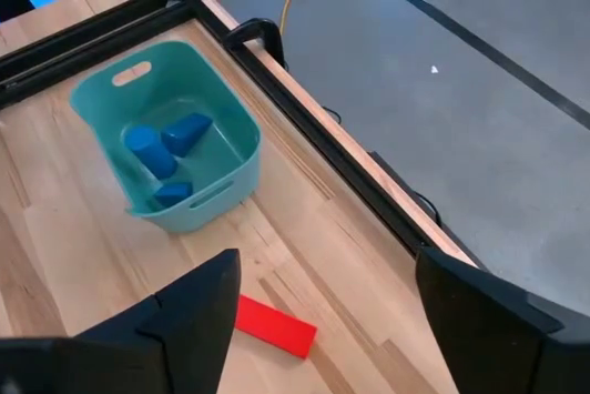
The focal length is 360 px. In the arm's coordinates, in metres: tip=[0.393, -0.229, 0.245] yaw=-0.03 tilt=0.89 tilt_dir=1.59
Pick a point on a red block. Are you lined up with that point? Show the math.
Red block: pixel (263, 322)
Where the gripper would land if lowered vertically: (327, 359)
Offset right in the image ≈ -0.058 m
Offset up in the image ≈ 0.030 m
Image right, in the arm's axes = (cos(yaw), sin(yaw)) = (cos(-0.03), sin(-0.03)) = (1.000, -0.030)
Image up, in the arm's axes = (-sin(yaw), cos(yaw)) = (0.030, 1.000)
Move = offset right × image right + offset up × image up = -0.058 × (1.000, -0.030) + 0.030 × (0.030, 1.000) = (-0.057, 0.032) m
Goal = tip + move = (0.393, -0.229) + (-0.057, 0.032) = (0.336, -0.197) m
Length of the move = √((-0.057)² + 0.032²) = 0.065 m
Lined up (within 0.02 m)? 0.065 ≥ 0.02, so no
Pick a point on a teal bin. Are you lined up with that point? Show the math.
Teal bin: pixel (182, 88)
Where the gripper would land if lowered vertically: (327, 359)
Offset right in the image ≈ -0.174 m
Offset up in the image ≈ 0.314 m
Image right, in the arm's axes = (cos(yaw), sin(yaw)) = (cos(-0.03), sin(-0.03)) = (1.000, -0.030)
Image up, in the arm's axes = (-sin(yaw), cos(yaw)) = (0.030, 1.000)
Move = offset right × image right + offset up × image up = -0.174 × (1.000, -0.030) + 0.314 × (0.030, 1.000) = (-0.165, 0.319) m
Goal = tip + move = (0.393, -0.229) + (-0.165, 0.319) = (0.228, 0.090) m
Length of the move = √((-0.165)² + 0.319²) = 0.359 m
Lined up (within 0.02 m)? 0.359 ≥ 0.02, so no
